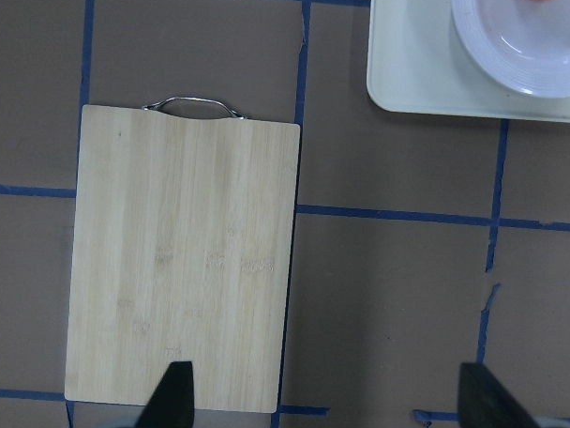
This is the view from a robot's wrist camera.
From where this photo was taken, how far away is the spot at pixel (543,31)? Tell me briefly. About 49.8 cm from the camera.
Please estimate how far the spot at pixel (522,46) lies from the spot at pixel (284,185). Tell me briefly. Estimated: 31.9 cm.
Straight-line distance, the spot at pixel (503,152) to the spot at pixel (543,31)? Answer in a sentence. I'd say 14.5 cm.
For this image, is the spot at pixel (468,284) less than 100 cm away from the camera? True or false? True
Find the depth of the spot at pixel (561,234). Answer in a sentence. I'd estimate 51.2 cm.
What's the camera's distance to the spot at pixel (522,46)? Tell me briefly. About 49.8 cm from the camera.
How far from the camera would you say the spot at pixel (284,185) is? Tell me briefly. About 49.1 cm from the camera.
